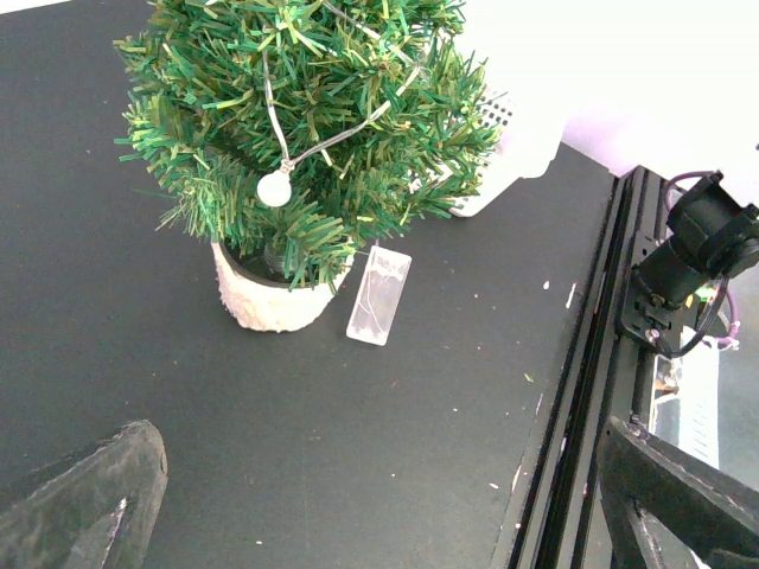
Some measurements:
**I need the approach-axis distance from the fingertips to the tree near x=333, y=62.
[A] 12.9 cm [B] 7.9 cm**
[A] 12.9 cm

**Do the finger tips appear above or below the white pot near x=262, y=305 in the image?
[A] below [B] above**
[A] below

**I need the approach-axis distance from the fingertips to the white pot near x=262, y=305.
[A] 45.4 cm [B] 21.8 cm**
[B] 21.8 cm

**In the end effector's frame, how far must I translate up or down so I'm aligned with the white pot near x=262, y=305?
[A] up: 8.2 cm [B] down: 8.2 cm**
[B] down: 8.2 cm

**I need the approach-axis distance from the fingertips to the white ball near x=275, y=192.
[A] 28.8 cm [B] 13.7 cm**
[B] 13.7 cm

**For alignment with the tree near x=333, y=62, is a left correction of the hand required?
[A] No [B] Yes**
[B] Yes

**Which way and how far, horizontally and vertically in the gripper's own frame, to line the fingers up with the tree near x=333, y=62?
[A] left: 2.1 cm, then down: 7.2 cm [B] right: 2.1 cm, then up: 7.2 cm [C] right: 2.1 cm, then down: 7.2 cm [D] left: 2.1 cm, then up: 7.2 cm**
[D] left: 2.1 cm, then up: 7.2 cm

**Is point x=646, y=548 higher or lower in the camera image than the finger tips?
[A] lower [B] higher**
[A] lower

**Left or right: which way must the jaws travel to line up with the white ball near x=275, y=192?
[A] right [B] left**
[B] left

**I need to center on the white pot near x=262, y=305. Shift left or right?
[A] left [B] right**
[A] left

